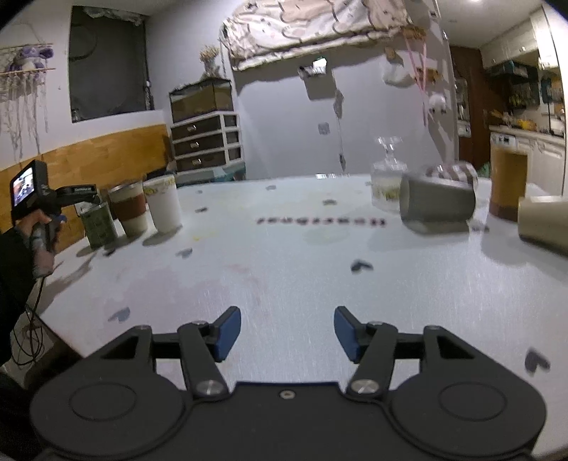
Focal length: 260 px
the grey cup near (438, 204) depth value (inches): 12.6
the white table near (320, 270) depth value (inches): 11.0
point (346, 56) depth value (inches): 38.2
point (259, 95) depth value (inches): 46.8
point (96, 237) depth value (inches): 17.2
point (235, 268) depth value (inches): 12.0
